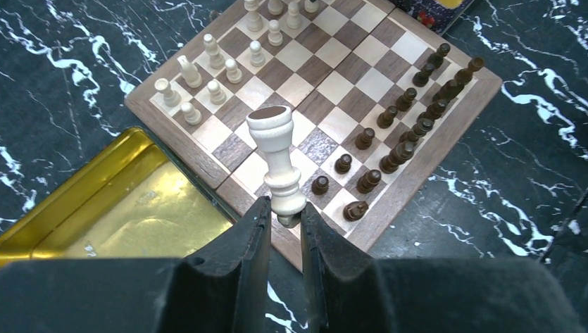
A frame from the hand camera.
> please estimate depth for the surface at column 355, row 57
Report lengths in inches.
13.0 in
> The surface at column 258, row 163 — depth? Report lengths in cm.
29.6 cm
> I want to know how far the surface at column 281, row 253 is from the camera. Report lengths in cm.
27.5 cm
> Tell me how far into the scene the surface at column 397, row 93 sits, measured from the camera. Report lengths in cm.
31.8 cm
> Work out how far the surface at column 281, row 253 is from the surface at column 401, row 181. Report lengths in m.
0.133 m
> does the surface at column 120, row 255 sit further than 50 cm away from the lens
no
